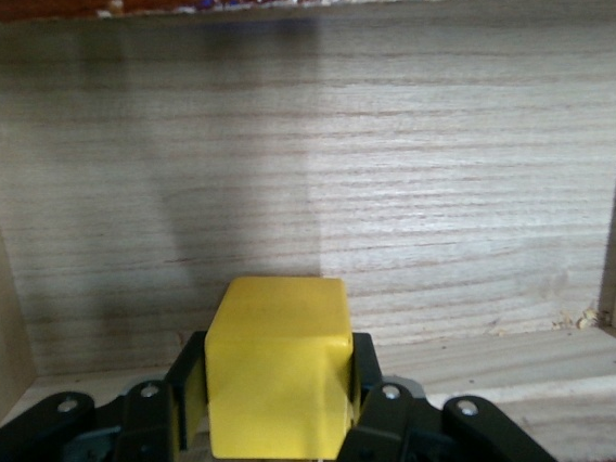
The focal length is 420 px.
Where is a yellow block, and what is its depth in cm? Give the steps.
Position in the image: (279, 339)
Edge pixels: (206, 368), (349, 368)
Apparent span = 349 - 206 = 143 px
Actual span: about 4.6 cm
Depth = focal length * actual span / apparent span = 420 * 4.6 / 143 = 13.5 cm
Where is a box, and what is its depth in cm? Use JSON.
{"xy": [443, 155], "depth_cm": 19.3}
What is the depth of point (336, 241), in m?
0.198
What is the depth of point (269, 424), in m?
0.139
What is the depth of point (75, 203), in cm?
18.4
